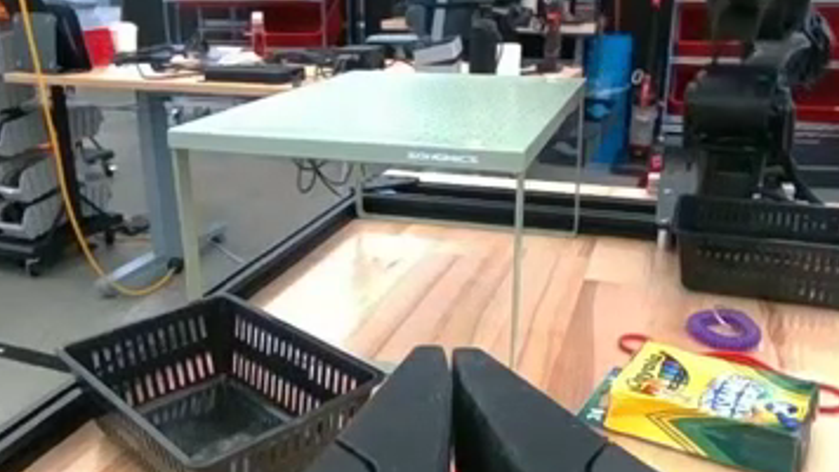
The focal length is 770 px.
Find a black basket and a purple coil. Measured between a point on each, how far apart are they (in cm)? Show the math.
Black basket: at (778, 251), depth ≈ 57.8 cm
Purple coil: at (703, 319), depth ≈ 55.1 cm
Gap in the image plane ≈ 8.5 cm
Depth gap = 57.8 − 55.1 = 2.7 cm
Total distance = √(gap in the image plane² + depth gap²) = √(8.5² + 2.7²) = 8.9 cm
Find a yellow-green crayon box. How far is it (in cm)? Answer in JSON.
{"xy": [731, 411], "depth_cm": 40.1}
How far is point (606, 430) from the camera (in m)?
0.43
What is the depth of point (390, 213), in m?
0.81
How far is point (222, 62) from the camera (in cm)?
230.6
